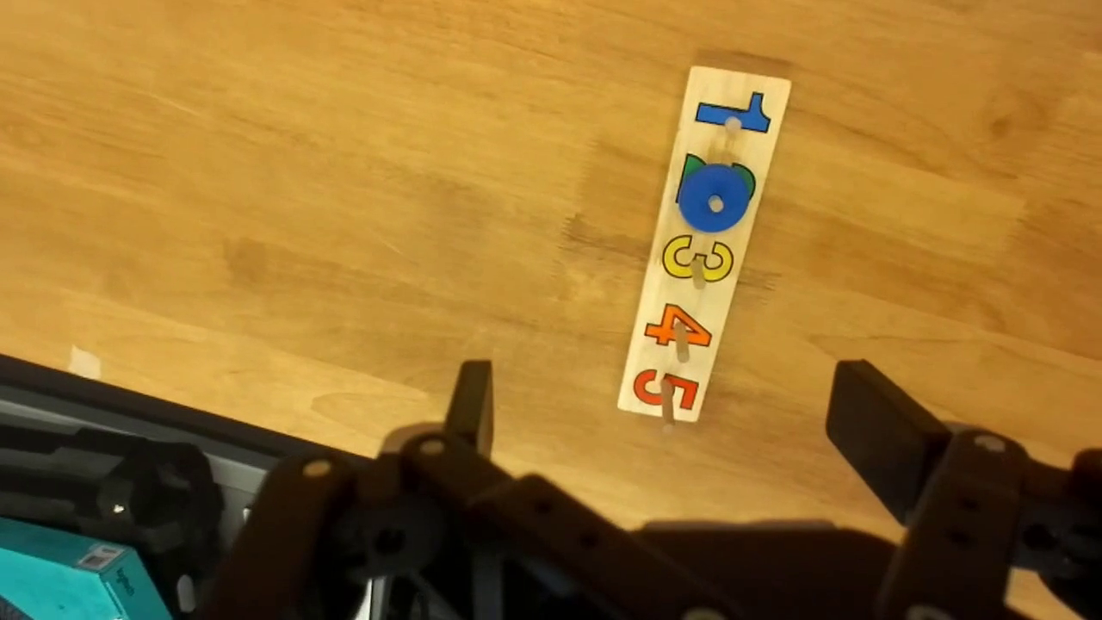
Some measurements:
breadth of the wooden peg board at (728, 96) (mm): 54
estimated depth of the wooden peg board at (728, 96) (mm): 341
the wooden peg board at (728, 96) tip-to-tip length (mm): 191
